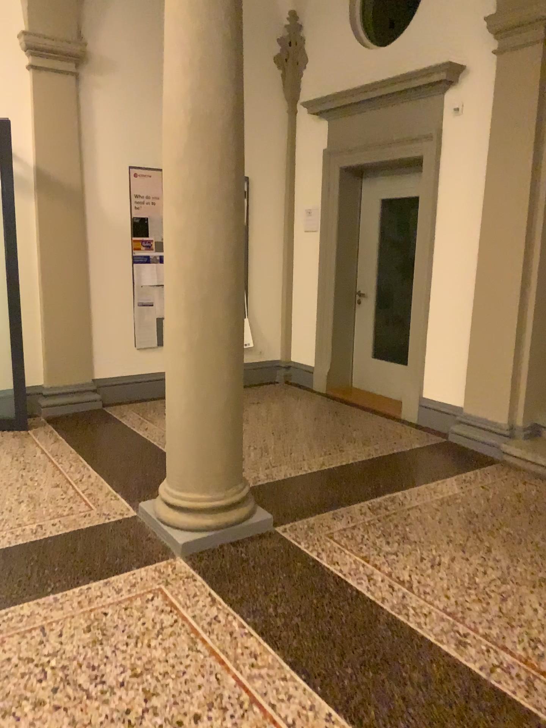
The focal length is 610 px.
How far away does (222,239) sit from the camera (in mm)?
2826

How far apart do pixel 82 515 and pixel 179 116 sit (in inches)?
80.9

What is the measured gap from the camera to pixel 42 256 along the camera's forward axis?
485 cm

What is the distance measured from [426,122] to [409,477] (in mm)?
2791

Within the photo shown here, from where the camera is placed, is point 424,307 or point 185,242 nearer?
point 185,242

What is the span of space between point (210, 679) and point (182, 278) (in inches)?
65.3

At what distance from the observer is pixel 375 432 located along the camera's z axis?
475cm

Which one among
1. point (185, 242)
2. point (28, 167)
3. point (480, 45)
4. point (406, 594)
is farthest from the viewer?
point (28, 167)

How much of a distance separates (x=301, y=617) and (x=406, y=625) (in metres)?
0.41

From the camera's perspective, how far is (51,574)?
104 inches

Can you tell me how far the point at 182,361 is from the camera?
2869mm

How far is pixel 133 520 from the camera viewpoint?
3.12m

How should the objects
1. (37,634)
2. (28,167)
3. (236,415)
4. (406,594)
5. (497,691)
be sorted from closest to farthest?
(497,691) < (37,634) < (406,594) < (236,415) < (28,167)

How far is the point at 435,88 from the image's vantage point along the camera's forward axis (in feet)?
15.1

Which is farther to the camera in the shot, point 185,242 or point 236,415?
point 236,415

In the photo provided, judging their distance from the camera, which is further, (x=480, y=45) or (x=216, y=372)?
(x=480, y=45)

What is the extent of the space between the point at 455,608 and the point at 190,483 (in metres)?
1.32

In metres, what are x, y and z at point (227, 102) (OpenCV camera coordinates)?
(-0.20, -1.16, 2.77)

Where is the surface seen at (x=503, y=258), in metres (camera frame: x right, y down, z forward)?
(1.60, -0.67, 4.18)

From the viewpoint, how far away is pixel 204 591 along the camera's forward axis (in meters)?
2.53

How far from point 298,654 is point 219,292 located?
61.8 inches

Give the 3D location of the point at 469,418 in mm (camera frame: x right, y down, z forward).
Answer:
(1483, 466, 4547)

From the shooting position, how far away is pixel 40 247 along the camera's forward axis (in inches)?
189
